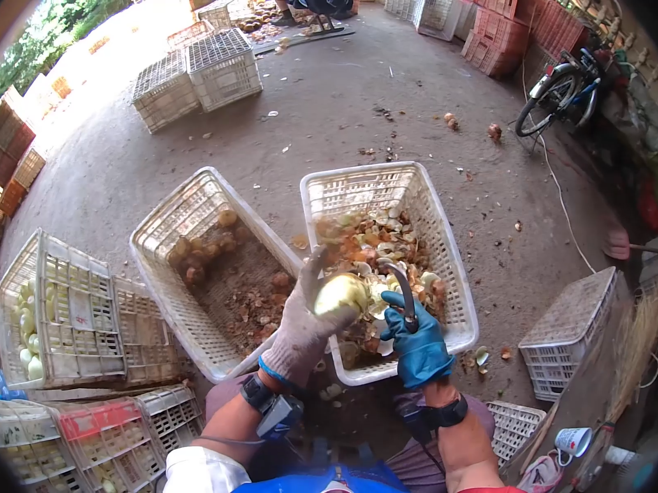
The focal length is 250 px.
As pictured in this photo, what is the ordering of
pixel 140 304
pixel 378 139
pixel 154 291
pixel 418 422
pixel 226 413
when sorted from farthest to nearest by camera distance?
pixel 378 139 → pixel 140 304 → pixel 154 291 → pixel 418 422 → pixel 226 413

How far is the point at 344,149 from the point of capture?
103.5 cm

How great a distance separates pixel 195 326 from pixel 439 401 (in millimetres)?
628

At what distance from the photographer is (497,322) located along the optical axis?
2.576 feet

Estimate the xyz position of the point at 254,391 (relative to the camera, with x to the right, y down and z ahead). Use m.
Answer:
(-0.094, 0.180, 0.270)

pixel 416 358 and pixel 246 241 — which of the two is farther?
pixel 246 241

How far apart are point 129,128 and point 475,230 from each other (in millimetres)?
1987

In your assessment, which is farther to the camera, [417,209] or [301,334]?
[417,209]

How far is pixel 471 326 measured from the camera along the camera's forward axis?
1.707 feet

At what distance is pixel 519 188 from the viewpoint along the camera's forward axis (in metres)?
1.027

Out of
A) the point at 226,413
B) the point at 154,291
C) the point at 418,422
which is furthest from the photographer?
the point at 154,291

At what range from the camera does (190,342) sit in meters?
0.520

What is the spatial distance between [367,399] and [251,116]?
4.386 ft

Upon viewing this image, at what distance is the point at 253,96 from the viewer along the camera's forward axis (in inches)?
45.34

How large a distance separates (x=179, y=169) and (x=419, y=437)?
1.287 m

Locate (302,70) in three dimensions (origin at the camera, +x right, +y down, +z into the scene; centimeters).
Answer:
(-16.2, -106.9, 125.9)

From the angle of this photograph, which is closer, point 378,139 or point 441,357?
point 441,357

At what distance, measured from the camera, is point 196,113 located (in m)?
1.124

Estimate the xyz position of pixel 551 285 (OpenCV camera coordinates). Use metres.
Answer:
(1.049, 0.175, 0.833)

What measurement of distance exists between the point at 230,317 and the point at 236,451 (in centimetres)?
57.6

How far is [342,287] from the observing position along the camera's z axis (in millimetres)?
301

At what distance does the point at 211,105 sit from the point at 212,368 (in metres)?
1.239

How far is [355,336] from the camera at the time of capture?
595 millimetres
